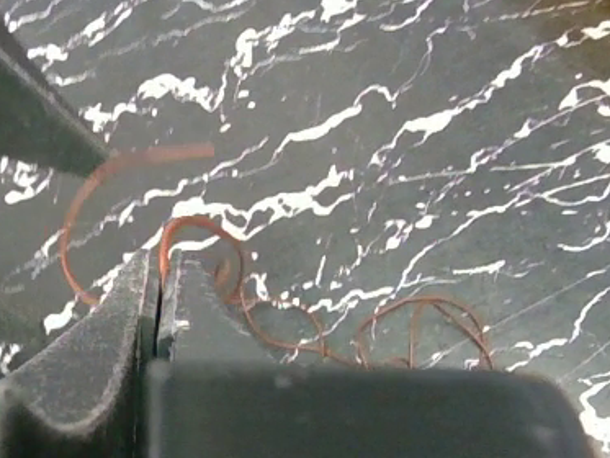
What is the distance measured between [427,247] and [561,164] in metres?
0.091

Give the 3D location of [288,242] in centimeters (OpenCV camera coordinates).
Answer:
(-1.1, 0.8, 43.5)

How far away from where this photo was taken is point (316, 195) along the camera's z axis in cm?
44.6

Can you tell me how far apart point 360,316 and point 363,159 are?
101mm

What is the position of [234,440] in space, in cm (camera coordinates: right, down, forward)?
(-0.3, 0.9, 3.2)

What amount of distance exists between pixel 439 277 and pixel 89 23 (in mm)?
338

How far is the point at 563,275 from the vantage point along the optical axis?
402 millimetres

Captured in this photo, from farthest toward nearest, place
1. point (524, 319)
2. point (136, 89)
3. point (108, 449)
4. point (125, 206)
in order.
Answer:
1. point (136, 89)
2. point (125, 206)
3. point (524, 319)
4. point (108, 449)

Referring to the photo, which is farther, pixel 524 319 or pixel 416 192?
pixel 416 192

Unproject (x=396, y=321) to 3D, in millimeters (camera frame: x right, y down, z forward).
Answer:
(48, 50, 405)

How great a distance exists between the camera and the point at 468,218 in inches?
16.68

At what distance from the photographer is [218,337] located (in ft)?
0.305

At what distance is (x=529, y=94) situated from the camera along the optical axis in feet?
1.484

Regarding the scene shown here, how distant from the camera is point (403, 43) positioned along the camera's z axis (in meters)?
0.483

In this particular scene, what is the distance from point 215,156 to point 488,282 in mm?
187

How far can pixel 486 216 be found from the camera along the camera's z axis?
423mm

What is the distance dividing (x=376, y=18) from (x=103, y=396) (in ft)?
1.515

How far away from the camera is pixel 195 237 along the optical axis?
44.6 cm

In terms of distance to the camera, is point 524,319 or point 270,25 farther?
point 270,25

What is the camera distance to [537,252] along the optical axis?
41.0 cm

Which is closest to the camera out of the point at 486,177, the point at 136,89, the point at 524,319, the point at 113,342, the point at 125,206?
the point at 113,342

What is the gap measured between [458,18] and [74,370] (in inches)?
17.82

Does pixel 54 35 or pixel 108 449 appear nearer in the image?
pixel 108 449
